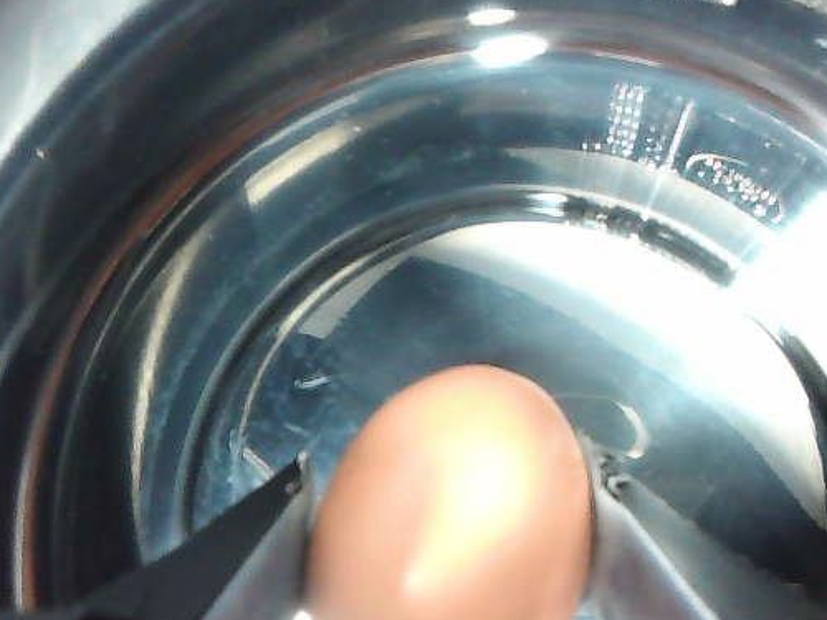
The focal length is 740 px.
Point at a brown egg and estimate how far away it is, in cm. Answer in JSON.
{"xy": [449, 558], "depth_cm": 10.0}
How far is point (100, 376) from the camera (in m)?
0.15
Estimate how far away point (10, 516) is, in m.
0.14
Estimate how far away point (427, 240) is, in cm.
18.4
